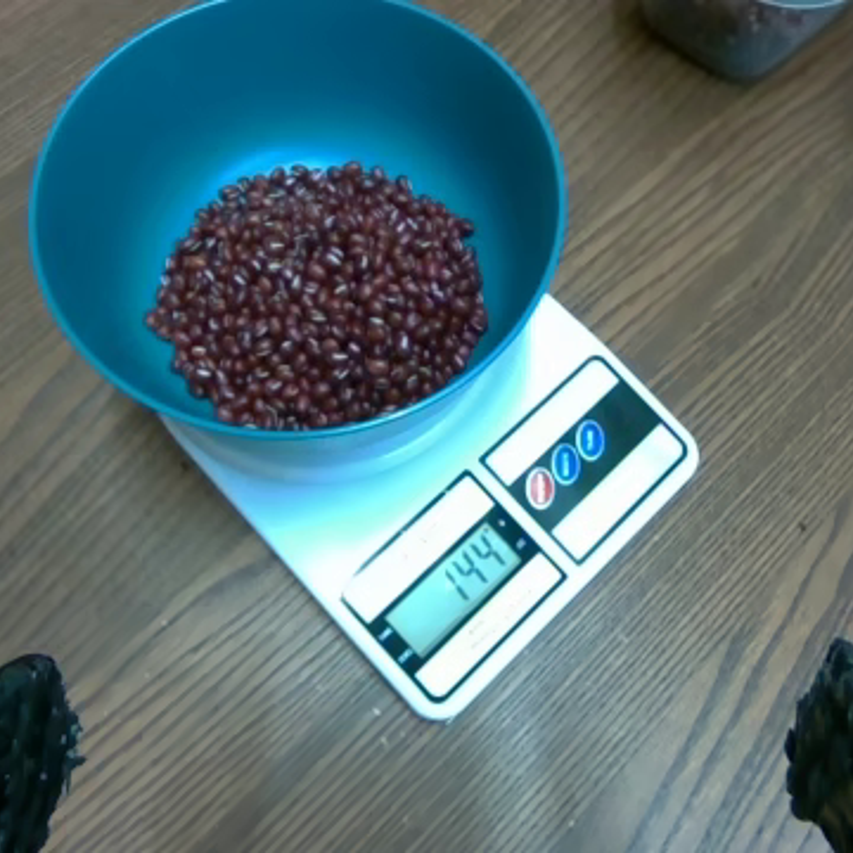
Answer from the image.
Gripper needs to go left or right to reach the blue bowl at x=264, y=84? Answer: left
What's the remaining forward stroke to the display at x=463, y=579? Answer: ~16.3 centimetres
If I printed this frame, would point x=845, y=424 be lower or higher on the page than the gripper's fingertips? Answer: higher
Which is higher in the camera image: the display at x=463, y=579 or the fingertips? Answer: the display at x=463, y=579
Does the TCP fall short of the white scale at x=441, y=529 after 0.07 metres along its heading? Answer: yes
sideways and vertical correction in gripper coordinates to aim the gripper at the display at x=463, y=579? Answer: 0.6 centimetres to the right and 10.5 centimetres down
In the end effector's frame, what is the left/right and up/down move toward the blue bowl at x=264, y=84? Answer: 7.0 centimetres to the left and 6.2 centimetres up
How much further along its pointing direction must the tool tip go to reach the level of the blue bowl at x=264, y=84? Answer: ~25.0 centimetres
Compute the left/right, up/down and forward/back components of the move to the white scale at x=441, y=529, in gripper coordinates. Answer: 0.2 centimetres to the left, 9.0 centimetres down and 17.5 centimetres forward
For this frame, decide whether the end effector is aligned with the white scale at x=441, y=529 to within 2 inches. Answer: no
